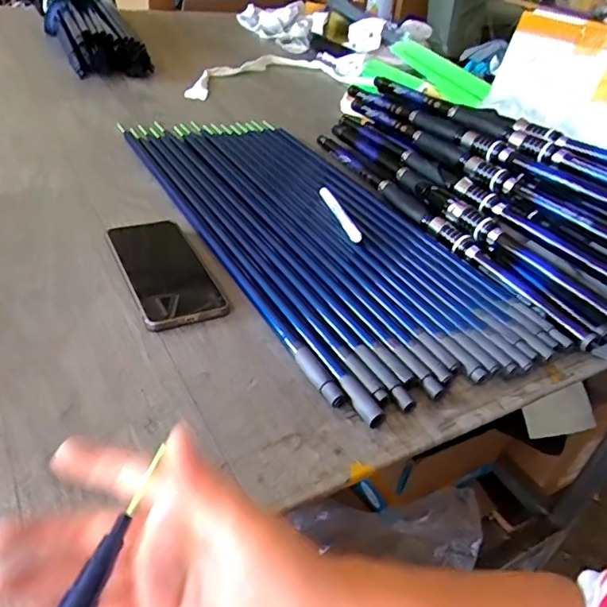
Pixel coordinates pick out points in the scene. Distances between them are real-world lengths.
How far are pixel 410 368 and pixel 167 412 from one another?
0.641ft

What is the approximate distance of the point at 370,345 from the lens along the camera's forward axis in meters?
0.464

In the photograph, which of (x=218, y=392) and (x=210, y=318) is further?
(x=210, y=318)

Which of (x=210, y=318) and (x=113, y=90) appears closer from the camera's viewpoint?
(x=210, y=318)

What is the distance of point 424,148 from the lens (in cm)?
74.1

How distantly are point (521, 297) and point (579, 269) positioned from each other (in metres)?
0.068

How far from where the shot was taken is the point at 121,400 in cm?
39.6

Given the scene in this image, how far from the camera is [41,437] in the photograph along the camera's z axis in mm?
365

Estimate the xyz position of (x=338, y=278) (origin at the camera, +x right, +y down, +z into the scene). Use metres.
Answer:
(0.034, -0.025, 0.539)

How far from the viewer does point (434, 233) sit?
643 millimetres

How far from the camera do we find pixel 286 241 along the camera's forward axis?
0.586 metres

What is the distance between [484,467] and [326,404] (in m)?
0.872

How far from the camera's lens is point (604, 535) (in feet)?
4.393

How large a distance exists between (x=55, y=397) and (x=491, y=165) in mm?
542

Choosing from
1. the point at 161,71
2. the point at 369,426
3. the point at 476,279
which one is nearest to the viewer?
the point at 369,426

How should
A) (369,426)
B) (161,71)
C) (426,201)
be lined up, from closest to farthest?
1. (369,426)
2. (426,201)
3. (161,71)

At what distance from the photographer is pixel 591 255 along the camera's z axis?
0.565 m

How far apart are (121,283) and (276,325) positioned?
0.152 meters

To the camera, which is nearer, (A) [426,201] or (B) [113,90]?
(A) [426,201]

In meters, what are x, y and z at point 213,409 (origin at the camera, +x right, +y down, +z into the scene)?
(-0.067, 0.078, 0.399)

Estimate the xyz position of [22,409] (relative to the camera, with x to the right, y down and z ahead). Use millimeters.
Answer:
(-198, 75, 381)

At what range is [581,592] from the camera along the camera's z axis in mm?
321

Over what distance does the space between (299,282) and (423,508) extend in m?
0.617
